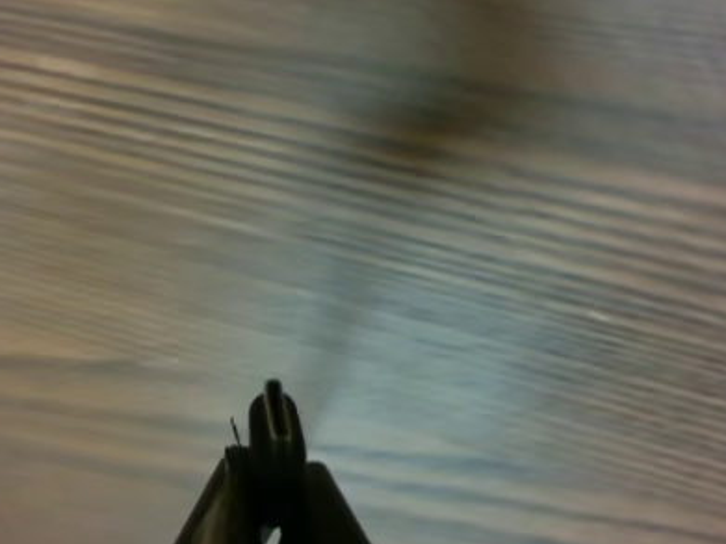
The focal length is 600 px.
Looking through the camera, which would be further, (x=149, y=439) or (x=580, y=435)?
(x=149, y=439)

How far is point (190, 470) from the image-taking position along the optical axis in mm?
181

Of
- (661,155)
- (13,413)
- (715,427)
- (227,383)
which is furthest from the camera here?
(13,413)

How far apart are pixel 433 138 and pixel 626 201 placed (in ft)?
0.128

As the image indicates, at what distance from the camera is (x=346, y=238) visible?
0.450 ft

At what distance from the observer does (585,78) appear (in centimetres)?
11.5

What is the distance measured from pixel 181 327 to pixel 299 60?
77 millimetres

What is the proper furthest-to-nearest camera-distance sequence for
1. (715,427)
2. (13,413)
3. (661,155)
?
1. (13,413)
2. (715,427)
3. (661,155)

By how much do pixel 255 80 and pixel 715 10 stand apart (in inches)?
3.26

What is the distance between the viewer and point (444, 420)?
155 millimetres

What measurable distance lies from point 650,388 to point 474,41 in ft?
0.278

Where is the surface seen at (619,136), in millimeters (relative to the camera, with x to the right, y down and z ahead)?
(47, -25, 118)

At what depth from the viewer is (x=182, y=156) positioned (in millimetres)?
135

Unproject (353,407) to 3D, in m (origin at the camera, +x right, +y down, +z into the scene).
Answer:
(-0.003, 0.035, 0.158)

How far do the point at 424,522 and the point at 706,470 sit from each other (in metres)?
0.071

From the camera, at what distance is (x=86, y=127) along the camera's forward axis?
0.135 m

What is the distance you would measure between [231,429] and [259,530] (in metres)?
0.104

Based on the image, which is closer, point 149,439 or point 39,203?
point 39,203

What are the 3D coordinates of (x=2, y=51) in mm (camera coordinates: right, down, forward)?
(-83, -51, 130)

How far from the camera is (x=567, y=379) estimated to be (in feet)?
0.471

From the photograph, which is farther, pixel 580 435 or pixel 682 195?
pixel 580 435

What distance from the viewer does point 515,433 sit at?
153 millimetres

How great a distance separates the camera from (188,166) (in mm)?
135
